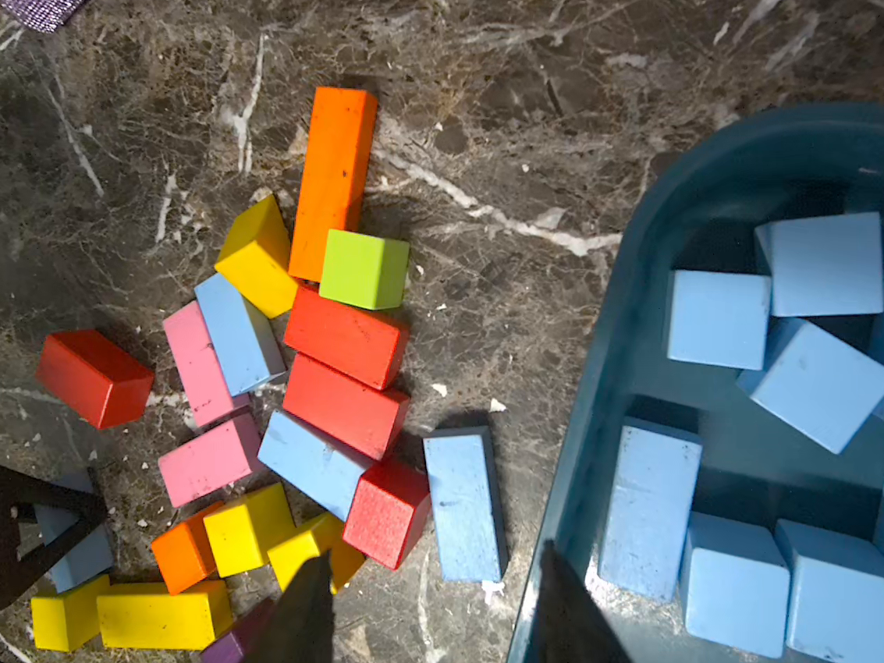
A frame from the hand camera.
### In an unaltered print of this photo, which half, right or left, should you tell a friend to check for the blue block located at (659, 455)?
right

### If I put my fingers on the left side of the blue block located at (659, 455), from the camera's view, are they between the blue block located at (659, 455) and the red cube located at (388, 511)?
yes

